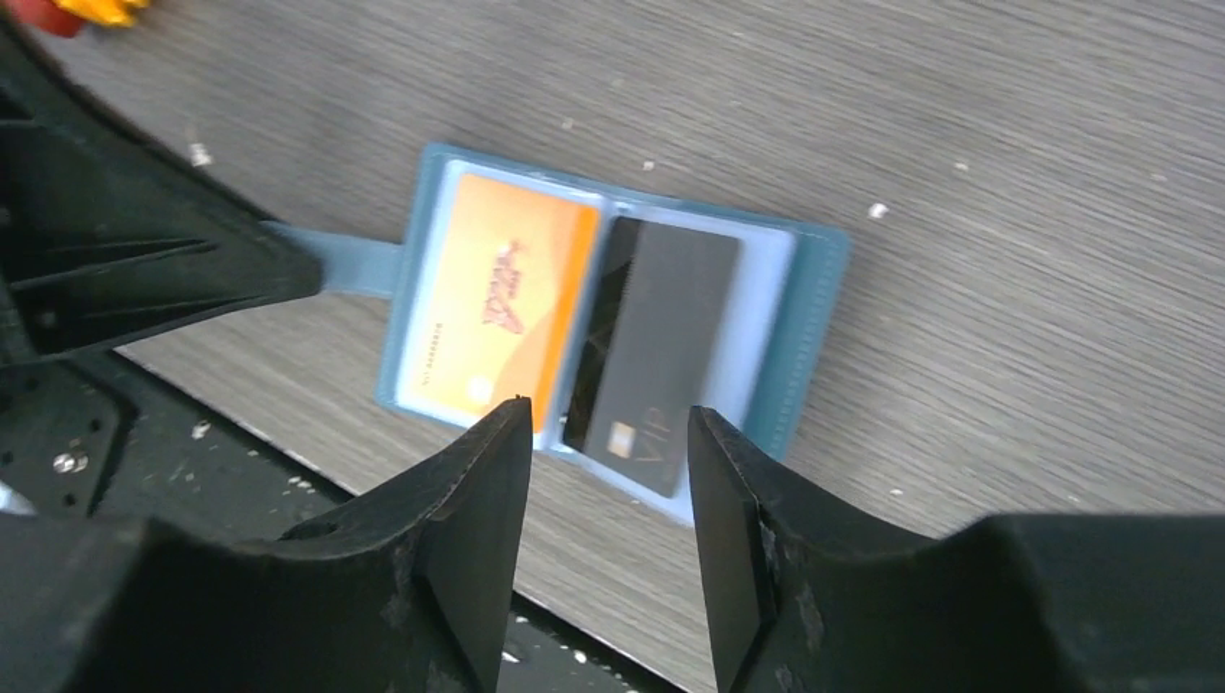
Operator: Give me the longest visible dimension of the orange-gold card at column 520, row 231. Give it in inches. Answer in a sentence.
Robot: The real-world length of the orange-gold card at column 520, row 231 comes to approximately 3.4 in.
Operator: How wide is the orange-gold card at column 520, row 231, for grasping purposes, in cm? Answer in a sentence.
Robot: The span of the orange-gold card at column 520, row 231 from edge to edge is 5.5 cm.
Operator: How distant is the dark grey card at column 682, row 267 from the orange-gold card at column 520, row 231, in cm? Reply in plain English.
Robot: Straight-line distance, the orange-gold card at column 520, row 231 to the dark grey card at column 682, row 267: 6.2 cm.
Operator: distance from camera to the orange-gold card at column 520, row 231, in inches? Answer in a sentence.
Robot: The orange-gold card at column 520, row 231 is at a depth of 8.9 in.
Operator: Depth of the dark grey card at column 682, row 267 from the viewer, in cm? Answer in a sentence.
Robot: The distance from the camera to the dark grey card at column 682, row 267 is 20.9 cm.
